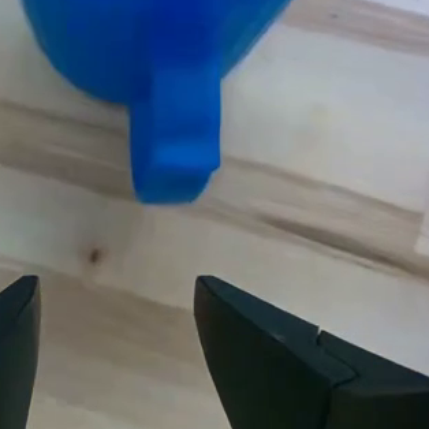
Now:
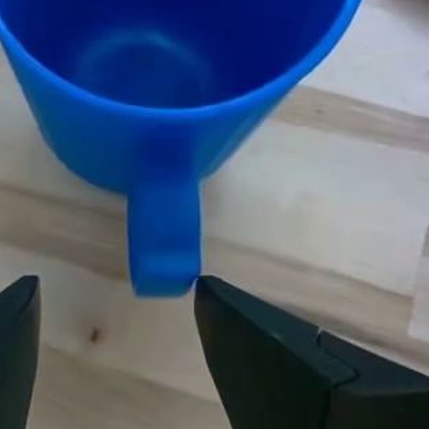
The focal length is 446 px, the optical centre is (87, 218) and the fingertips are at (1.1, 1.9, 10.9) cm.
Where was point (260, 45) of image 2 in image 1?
out of view
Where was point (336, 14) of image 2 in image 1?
out of view
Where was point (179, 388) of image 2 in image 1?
[182, 307]
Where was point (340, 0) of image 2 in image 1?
out of view
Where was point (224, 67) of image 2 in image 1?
out of view
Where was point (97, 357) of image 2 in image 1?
[98, 278]
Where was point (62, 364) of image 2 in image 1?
[63, 289]
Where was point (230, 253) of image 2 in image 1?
[237, 170]
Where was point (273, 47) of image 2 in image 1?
out of view
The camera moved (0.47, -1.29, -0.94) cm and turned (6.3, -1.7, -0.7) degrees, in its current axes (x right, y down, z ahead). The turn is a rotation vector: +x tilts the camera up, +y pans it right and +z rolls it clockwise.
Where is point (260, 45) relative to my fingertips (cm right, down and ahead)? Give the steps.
Same point in image 1: out of view, so can't triangulate
Depth by eye ≈ 14.3 cm
Right of the camera = (x - centre x) · depth / focal length = (260 - 87) · 14.3 / 446 = 5.5 cm
Down from the camera = (y - centre y) · depth / focal length = (45 - 218) · 14.3 / 446 = -5.5 cm
Offset = (right, down, depth) - fingertips = (5.5, -5.5, 14.3) - (1.1, 1.9, 10.9) = (4.4, -7.4, 3.4) cm
If I closed now, would that point be between the fingertips? no
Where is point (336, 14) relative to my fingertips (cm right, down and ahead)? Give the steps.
Same point in image 1: out of view, so can't triangulate
Depth by eye ≈ 8.9 cm
Right of the camera = (x - centre x) · depth / focal length = (336 - 87) · 8.9 / 446 = 5.0 cm
Down from the camera = (y - centre y) · depth / focal length = (14 - 218) · 8.9 / 446 = -4.1 cm
Offset = (right, down, depth) - fingertips = (5.0, -4.1, 8.9) - (1.1, 1.9, 10.9) = (3.9, -6.0, -2.0) cm
If I closed now, would that point be between the fingertips? no
